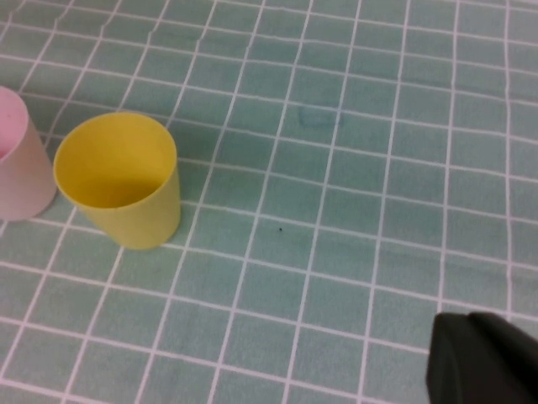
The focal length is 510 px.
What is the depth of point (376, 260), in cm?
38.8
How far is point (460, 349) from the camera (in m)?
0.094
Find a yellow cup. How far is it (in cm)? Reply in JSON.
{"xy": [116, 162], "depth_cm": 37.8}
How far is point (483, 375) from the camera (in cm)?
8.5
